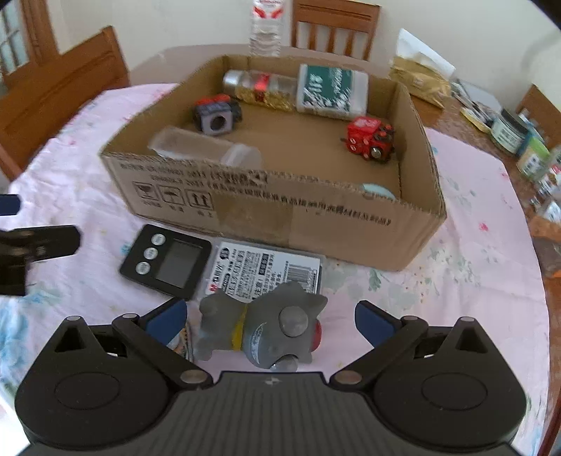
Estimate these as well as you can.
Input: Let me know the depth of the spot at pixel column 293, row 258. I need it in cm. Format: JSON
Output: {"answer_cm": 19.4}
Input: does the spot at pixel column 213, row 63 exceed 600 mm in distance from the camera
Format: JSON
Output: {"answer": false}
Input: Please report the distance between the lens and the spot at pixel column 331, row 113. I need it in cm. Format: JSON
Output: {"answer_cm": 27.6}
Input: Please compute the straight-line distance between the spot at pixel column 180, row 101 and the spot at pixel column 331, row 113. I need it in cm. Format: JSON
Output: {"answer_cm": 17.2}
